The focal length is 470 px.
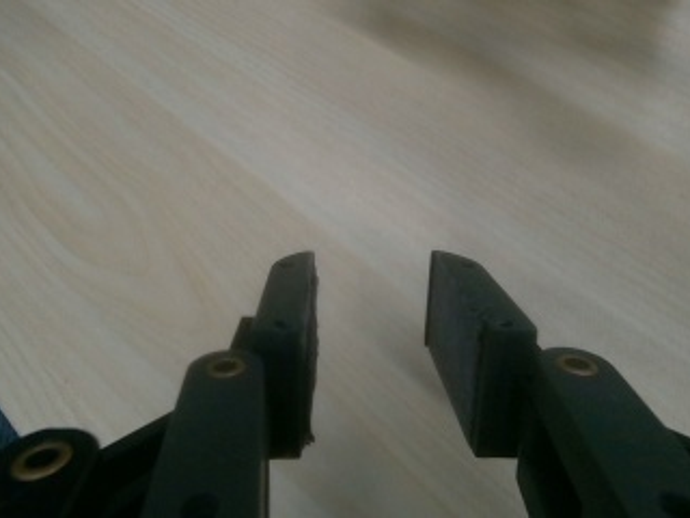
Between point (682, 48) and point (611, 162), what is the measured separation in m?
0.043

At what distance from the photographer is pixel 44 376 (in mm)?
148

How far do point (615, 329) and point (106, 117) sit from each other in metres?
0.188

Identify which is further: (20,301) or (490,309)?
(20,301)

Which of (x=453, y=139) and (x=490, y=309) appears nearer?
(x=490, y=309)

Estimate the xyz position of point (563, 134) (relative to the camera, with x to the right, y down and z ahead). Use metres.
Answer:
(0.066, -0.037, 0.143)

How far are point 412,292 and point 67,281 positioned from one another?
117 millimetres

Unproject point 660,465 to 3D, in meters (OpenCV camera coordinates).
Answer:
(0.034, 0.022, 0.052)

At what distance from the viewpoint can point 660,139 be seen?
0.447 ft

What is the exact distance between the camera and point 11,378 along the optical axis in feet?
0.490

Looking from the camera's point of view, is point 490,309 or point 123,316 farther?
point 123,316

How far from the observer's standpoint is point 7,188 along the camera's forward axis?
17.7 cm

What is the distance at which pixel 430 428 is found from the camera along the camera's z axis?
0.123m

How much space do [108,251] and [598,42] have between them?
0.576 feet

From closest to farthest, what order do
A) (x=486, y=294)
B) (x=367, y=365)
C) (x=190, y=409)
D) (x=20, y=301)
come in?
(x=190, y=409)
(x=486, y=294)
(x=367, y=365)
(x=20, y=301)

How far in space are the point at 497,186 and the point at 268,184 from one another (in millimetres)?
73

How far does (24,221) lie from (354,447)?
146 millimetres

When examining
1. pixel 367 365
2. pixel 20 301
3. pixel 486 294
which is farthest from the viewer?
pixel 20 301

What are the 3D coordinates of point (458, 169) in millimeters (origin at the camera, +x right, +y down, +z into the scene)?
(35, -27, 145)

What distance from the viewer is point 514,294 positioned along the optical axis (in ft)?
0.429

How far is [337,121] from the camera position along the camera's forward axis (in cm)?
15.9

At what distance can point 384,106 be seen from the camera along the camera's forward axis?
158 millimetres

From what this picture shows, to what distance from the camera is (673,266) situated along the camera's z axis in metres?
0.124
